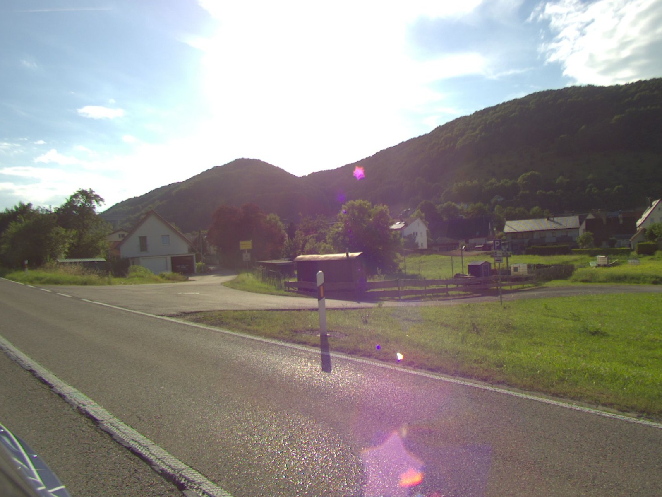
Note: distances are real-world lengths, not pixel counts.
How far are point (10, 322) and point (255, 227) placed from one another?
51575mm

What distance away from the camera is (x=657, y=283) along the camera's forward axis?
29.3 metres

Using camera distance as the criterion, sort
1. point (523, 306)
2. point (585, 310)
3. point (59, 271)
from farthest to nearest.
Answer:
point (59, 271) > point (523, 306) > point (585, 310)

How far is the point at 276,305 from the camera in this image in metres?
13.8

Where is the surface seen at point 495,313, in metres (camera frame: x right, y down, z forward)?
(5.15, 1.98, 12.65)

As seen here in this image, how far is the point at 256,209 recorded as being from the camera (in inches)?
2466

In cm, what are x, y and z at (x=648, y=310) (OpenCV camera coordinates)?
(1110, 211, 1393)

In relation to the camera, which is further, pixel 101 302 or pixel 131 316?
pixel 101 302

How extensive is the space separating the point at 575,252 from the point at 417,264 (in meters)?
28.2

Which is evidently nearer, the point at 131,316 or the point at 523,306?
the point at 131,316

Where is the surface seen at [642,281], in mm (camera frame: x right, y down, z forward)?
(23733, 2415, 30289)

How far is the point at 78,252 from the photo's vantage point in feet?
136

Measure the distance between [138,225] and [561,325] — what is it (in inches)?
2189

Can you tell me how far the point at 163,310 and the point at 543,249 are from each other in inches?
2953

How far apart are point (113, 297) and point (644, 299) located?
22.1 metres

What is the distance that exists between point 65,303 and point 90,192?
32936 mm

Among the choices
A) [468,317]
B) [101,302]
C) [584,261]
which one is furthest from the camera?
[584,261]

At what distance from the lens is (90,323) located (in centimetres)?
905

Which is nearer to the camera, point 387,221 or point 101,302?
point 101,302

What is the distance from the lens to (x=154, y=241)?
187ft

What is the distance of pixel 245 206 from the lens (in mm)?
62615

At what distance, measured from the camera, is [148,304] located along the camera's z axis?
12360mm

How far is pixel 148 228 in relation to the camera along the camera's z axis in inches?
2231
